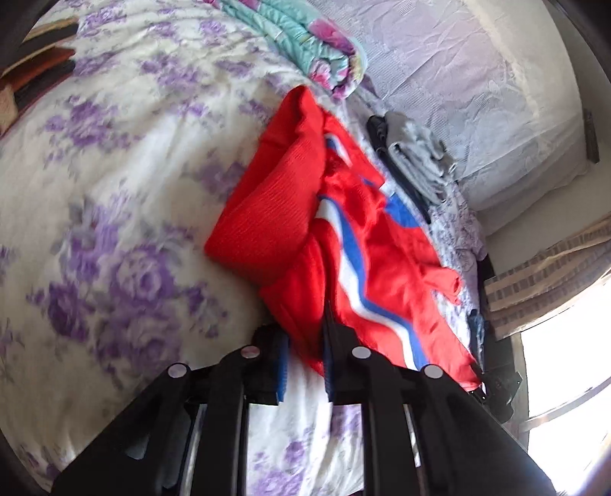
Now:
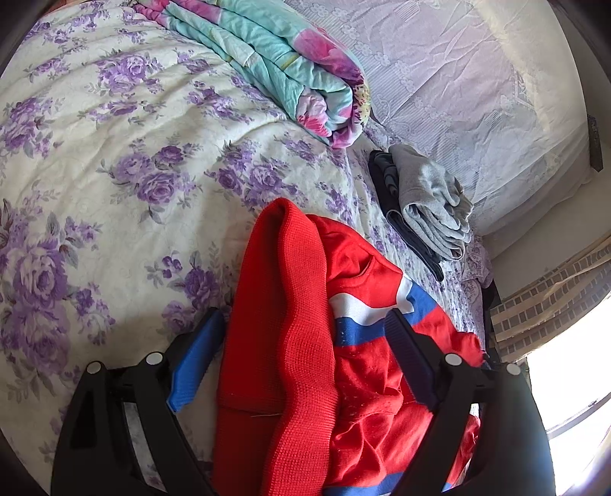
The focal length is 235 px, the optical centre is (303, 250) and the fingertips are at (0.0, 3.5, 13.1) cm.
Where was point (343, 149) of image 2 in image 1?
[342, 100]
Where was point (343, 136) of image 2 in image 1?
[342, 90]
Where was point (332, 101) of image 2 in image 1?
[334, 65]
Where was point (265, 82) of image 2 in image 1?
[288, 51]
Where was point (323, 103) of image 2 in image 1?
[327, 66]
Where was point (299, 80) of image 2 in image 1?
[312, 51]
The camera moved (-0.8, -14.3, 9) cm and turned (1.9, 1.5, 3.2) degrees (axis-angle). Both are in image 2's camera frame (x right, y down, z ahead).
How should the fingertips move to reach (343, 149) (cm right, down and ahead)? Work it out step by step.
Match in image 1: (342, 100)
Lens distortion: too large to triangulate
Estimated depth ~ 30.9 cm
Right of the camera ~ 5.7 cm
Down from the camera ~ -14.3 cm
Offset = (right, down, depth) - fingertips = (5.7, -14.3, 30.9) - (0.0, 3.5, 13.1) = (5.7, -17.8, 17.8) cm
Between the fingers? no
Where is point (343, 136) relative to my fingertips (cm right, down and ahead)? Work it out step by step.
Match in image 1: (342, 90)
Lens distortion: too large to triangulate
Estimated depth ~ 29.2 cm
Right of the camera ~ 5.5 cm
Down from the camera ~ -15.6 cm
Offset = (right, down, depth) - fingertips = (5.5, -15.6, 29.2) - (0.0, 3.5, 13.1) = (5.5, -19.1, 16.1) cm
Between the fingers? no
